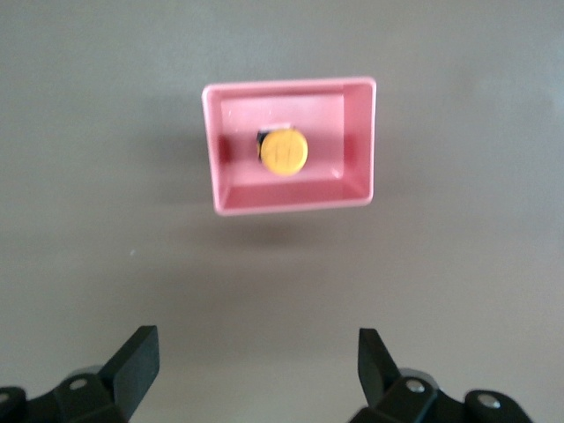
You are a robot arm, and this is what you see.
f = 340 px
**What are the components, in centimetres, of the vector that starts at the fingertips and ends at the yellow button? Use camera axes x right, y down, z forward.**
(1.1, -11.4, 11.1)

